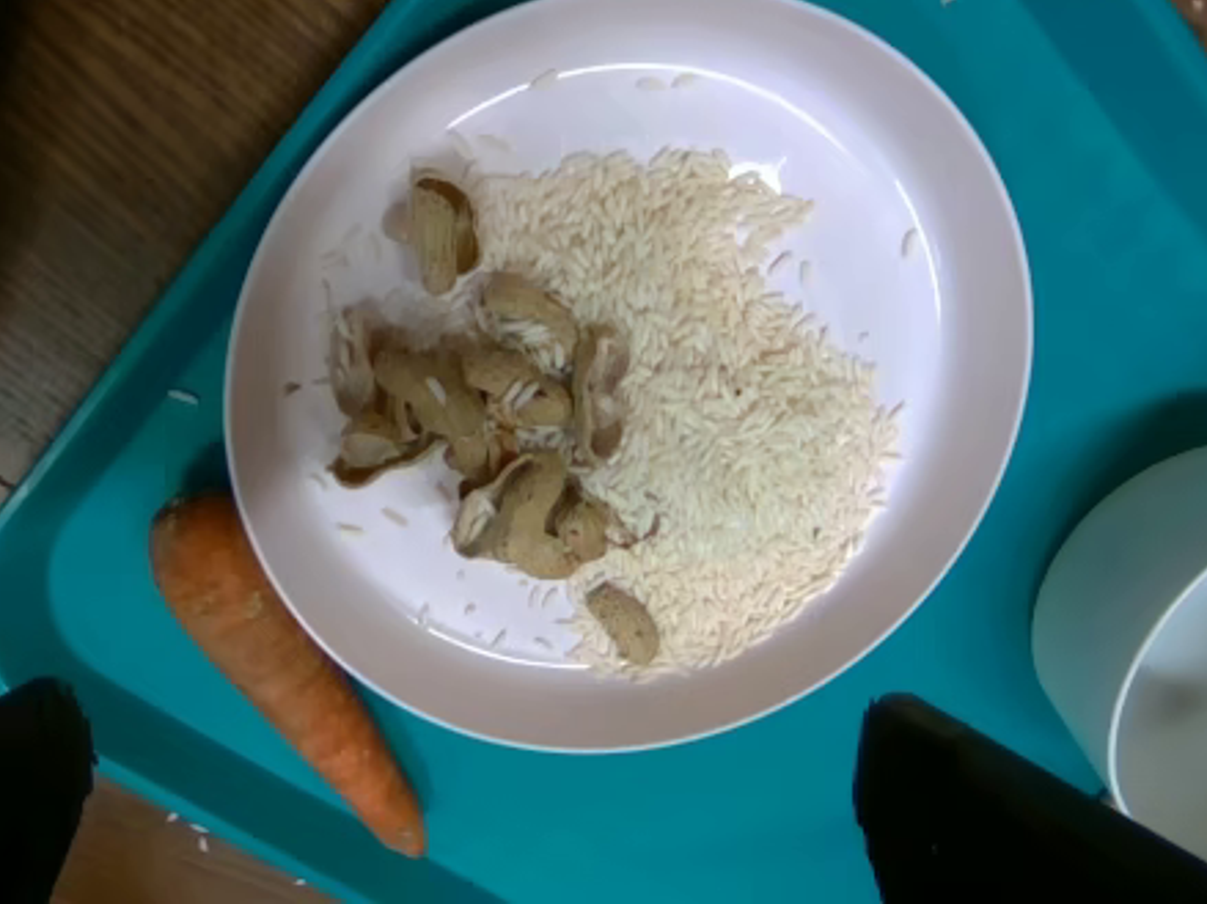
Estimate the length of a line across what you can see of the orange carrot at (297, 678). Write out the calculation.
Real span: about 2.0 cm
Edges: (256, 705), (328, 658)
Span in pixels = sqrt((328 - 256)^2 + (705 - 658)^2) = 86 px
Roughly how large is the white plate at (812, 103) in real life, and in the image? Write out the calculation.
Real span: about 18.2 cm
Edges: (336, 657), (919, 74)
Span in pixels = sqrt((919 - 336)^2 + (657 - 74)^2) = 824 px
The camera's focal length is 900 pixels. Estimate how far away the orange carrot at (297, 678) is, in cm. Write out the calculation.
Distance from the camera = focal length * real span / span in pixels = 900 * 2.0 / 86 = 20.9 cm
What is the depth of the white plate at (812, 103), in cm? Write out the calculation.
Distance from the camera = focal length * real span / span in pixels = 900 * 18.2 / 824 = 19.9 cm
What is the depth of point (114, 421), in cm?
20.2
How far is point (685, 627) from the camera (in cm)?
24.4
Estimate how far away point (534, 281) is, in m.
0.20
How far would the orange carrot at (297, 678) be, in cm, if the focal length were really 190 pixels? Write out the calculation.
Distance from the camera = focal length * real span / span in pixels = 190 * 2.0 / 86 = 4.4 cm
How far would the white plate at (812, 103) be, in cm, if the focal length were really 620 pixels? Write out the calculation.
Distance from the camera = focal length * real span / span in pixels = 620 * 18.2 / 824 = 13.7 cm
